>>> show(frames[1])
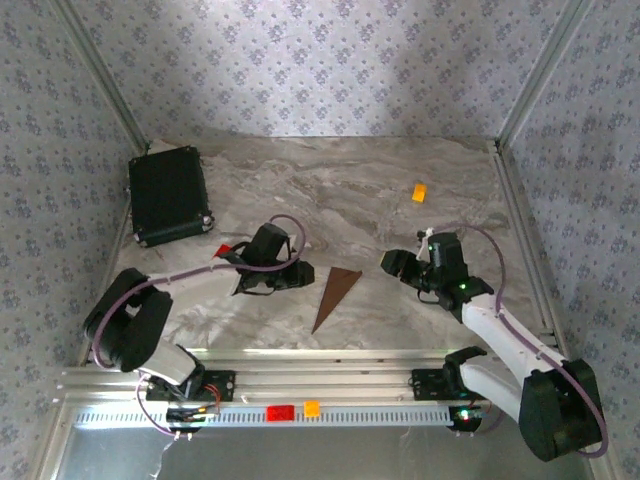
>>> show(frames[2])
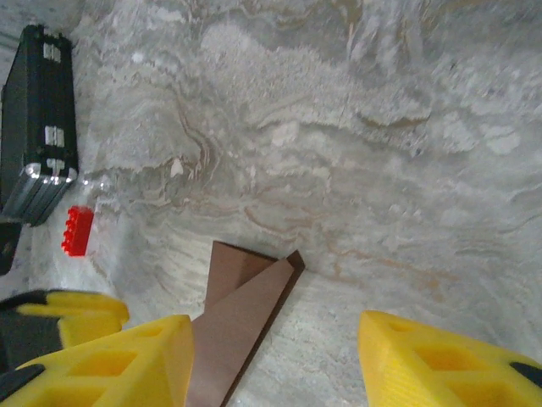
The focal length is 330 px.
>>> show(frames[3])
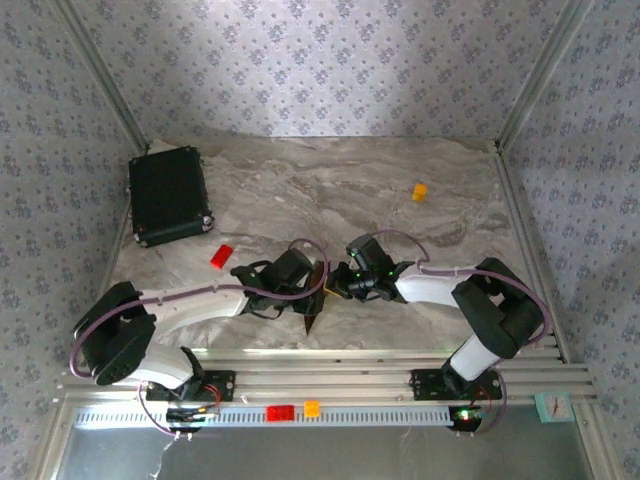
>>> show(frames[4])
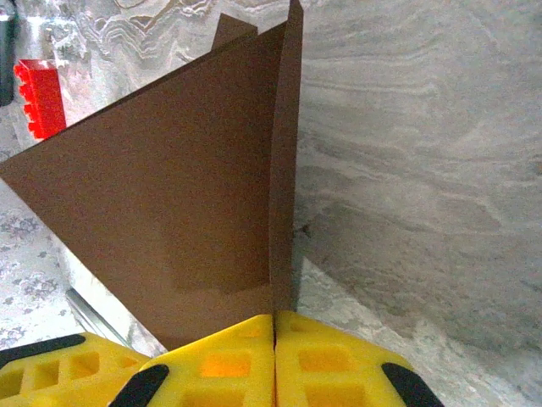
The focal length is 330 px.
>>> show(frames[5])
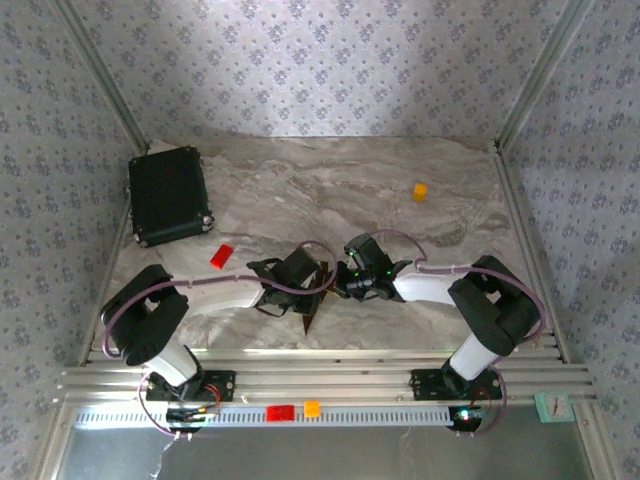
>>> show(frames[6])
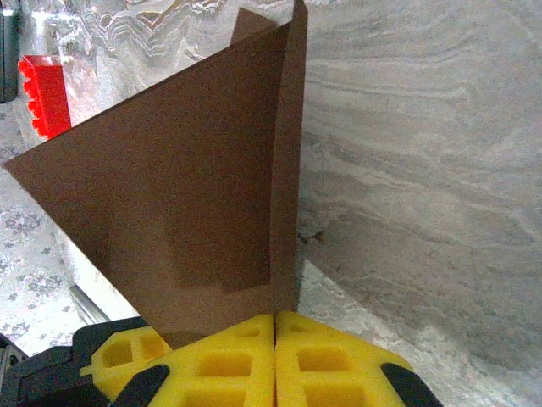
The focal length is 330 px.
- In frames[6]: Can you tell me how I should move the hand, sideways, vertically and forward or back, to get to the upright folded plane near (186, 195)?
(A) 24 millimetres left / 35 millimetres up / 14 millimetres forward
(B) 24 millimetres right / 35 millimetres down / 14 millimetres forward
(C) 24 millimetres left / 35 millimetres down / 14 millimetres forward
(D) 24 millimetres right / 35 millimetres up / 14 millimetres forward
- A
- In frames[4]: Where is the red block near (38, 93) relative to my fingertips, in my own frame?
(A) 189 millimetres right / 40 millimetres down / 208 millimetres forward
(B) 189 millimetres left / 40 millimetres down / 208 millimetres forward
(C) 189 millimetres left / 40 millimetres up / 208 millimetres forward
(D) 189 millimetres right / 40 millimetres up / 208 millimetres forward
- C
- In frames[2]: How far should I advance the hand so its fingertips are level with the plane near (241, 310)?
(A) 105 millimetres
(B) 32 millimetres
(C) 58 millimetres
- A
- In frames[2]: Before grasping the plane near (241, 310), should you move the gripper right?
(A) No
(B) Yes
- A
